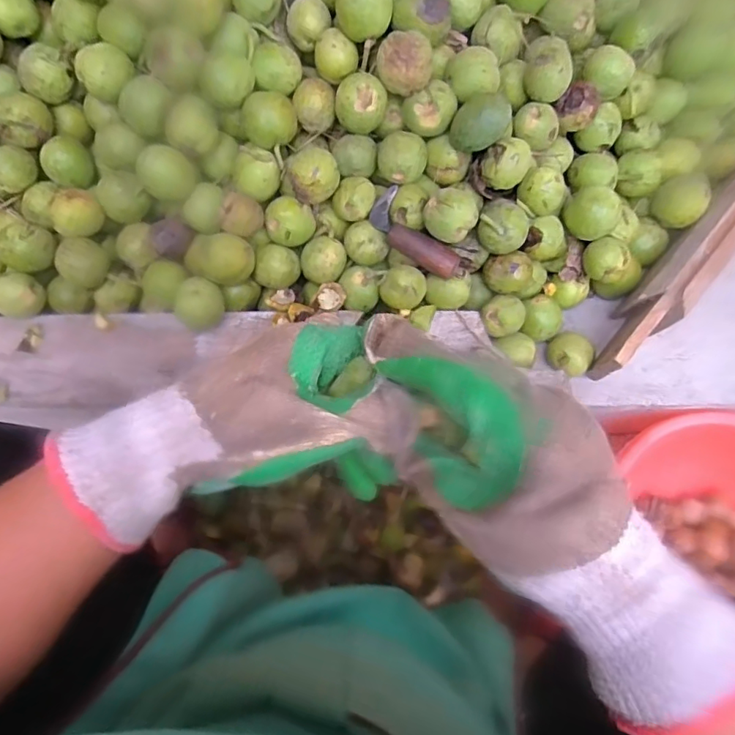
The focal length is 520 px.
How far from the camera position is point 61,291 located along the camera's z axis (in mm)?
496

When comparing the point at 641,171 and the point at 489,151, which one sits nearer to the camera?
the point at 489,151

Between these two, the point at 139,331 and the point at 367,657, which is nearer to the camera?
the point at 367,657

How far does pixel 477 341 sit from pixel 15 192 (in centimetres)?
44.3

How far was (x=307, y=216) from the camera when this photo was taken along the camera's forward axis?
1.588 feet

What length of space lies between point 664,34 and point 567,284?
0.25 metres

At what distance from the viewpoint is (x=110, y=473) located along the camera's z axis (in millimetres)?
222

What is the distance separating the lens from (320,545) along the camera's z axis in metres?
0.62

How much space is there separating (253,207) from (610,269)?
13.18 inches

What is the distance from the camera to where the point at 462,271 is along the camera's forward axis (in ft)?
1.57

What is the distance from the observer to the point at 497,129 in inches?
17.55

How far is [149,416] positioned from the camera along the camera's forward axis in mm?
230

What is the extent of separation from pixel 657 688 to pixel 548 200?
39.0 cm

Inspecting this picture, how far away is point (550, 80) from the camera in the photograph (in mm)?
466

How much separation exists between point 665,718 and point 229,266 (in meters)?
0.41

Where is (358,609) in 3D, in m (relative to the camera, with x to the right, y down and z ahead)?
(-0.009, 0.226, 0.486)

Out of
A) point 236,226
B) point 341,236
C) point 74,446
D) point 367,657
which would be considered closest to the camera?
point 74,446

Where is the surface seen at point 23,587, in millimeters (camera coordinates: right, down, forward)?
(-141, 90, 214)

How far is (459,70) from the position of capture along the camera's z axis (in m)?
0.47

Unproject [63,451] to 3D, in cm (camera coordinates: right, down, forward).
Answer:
(-13.0, 3.6, 22.3)

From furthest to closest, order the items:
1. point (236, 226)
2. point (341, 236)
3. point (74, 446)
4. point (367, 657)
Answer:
point (341, 236) → point (236, 226) → point (367, 657) → point (74, 446)

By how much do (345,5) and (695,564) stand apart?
0.73 meters

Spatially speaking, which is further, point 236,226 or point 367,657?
point 236,226
